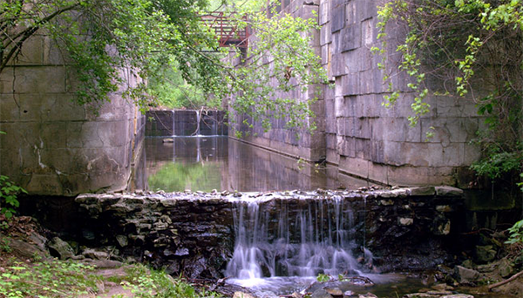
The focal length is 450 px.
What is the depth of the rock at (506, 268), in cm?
648.0
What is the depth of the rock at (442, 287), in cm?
620.7
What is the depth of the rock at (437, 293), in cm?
588.9
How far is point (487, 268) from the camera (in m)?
6.902
